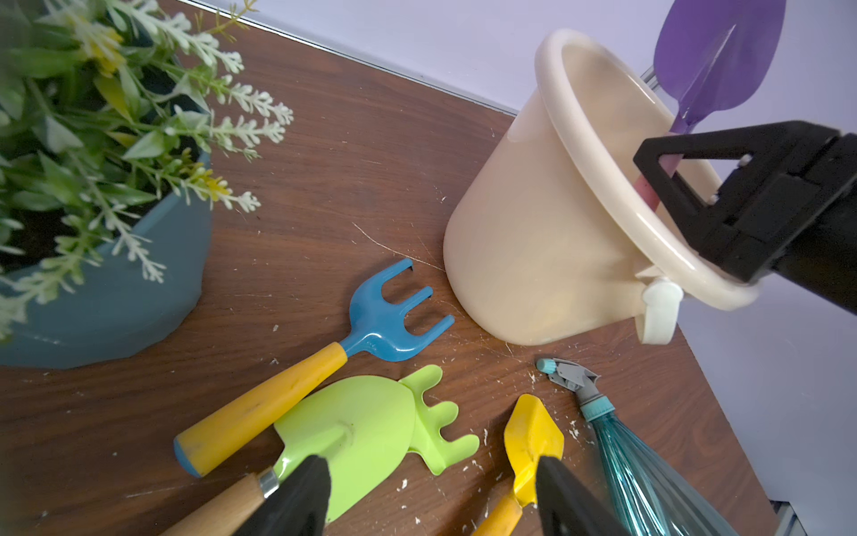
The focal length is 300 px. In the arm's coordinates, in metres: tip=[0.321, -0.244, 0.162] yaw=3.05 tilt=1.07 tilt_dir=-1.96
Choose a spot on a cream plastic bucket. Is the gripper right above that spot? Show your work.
Cream plastic bucket: pixel (563, 259)
Going straight down, the gripper lands at: (327, 469)
Error right in the picture ≈ 0.109 m
Error up in the picture ≈ 0.113 m
Picture right, in the arm's axes = (cos(yaw), sin(yaw)) = (cos(3.05), sin(3.05)) = (-0.996, 0.091)
Picture up, in the arm's axes = (-sin(yaw), cos(yaw)) = (-0.091, -0.996)
Move = error right * picture right + error up * picture up = 0.109 * (-0.996, 0.091) + 0.113 * (-0.091, -0.996) = (-0.119, -0.103) m
Target = tip + move = (0.321, -0.244) + (-0.119, -0.103) = (0.202, -0.347) m
Length of the move = sqrt((-0.119)^2 + (-0.103)^2) = 0.157 m
Lined up (within 0.02 m)? 0.157 >= 0.02, so no
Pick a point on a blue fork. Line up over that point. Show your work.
Blue fork: pixel (212, 440)
Going straight down, the gripper lands at: (327, 469)
Error right in the picture ≈ -0.070 m
Error up in the picture ≈ 0.012 m
Picture right, in the arm's axes = (cos(yaw), sin(yaw)) = (cos(3.05), sin(3.05)) = (-0.996, 0.091)
Picture up, in the arm's axes = (-sin(yaw), cos(yaw)) = (-0.091, -0.996)
Move = error right * picture right + error up * picture up = -0.070 * (-0.996, 0.091) + 0.012 * (-0.091, -0.996) = (0.069, -0.018) m
Target = tip + move = (0.321, -0.244) + (0.069, -0.018) = (0.390, -0.262) m
Length of the move = sqrt(0.069^2 + (-0.018)^2) = 0.071 m
Lined up already (within 0.02 m)? 0.071 >= 0.02, so no
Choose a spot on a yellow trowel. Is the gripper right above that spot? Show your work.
Yellow trowel: pixel (534, 438)
Going straight down, the gripper lands at: (327, 469)
Error right in the picture ≈ 0.164 m
Error up in the picture ≈ 0.022 m
Picture right, in the arm's axes = (cos(yaw), sin(yaw)) = (cos(3.05), sin(3.05)) = (-0.996, 0.091)
Picture up, in the arm's axes = (-sin(yaw), cos(yaw)) = (-0.091, -0.996)
Move = error right * picture right + error up * picture up = 0.164 * (-0.996, 0.091) + 0.022 * (-0.091, -0.996) = (-0.165, -0.007) m
Target = tip + move = (0.321, -0.244) + (-0.165, -0.007) = (0.156, -0.251) m
Length of the move = sqrt((-0.165)^2 + (-0.007)^2) = 0.165 m
Lined up (within 0.02 m)? 0.165 >= 0.02, so no
